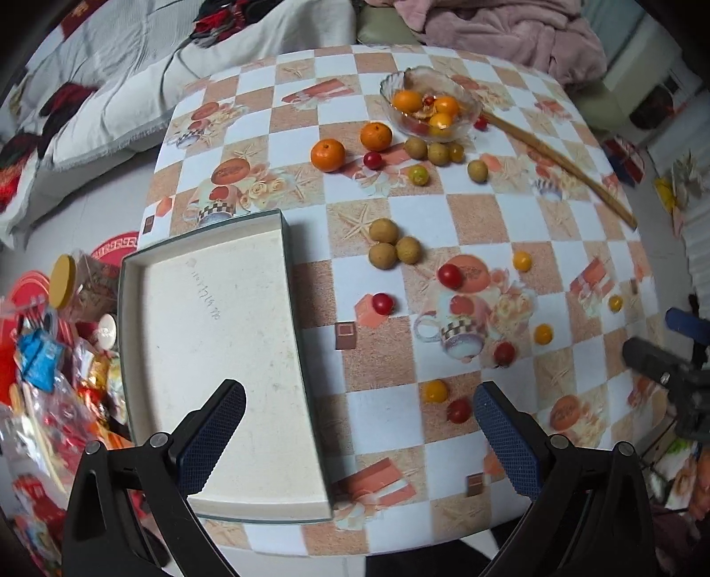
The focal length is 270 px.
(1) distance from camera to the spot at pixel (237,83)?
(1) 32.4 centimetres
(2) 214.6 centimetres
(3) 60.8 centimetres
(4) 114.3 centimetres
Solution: (1)
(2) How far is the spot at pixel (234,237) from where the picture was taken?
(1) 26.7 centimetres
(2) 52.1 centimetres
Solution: (1)
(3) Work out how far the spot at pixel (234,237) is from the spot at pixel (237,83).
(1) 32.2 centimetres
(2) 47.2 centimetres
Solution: (1)
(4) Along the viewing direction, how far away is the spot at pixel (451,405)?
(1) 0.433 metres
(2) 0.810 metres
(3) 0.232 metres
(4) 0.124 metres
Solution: (3)
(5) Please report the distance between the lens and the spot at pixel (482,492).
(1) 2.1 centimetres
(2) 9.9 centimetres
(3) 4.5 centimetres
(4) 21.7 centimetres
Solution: (4)
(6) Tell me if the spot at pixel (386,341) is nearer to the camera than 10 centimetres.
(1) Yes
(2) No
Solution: (2)
